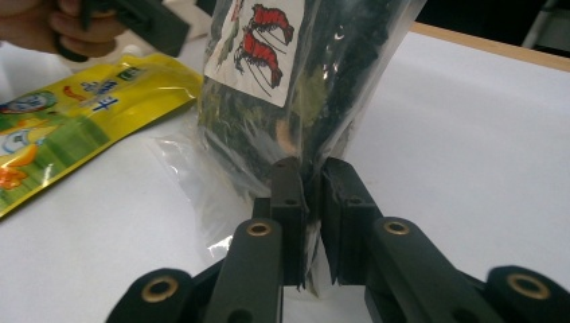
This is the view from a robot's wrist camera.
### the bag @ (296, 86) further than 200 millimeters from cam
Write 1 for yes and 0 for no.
0

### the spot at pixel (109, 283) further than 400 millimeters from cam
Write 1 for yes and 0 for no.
0

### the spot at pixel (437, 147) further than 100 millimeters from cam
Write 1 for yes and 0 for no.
1

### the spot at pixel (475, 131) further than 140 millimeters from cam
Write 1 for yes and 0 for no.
1

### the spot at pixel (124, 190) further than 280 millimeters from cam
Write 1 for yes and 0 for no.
0

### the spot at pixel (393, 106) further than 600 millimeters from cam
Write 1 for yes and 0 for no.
0

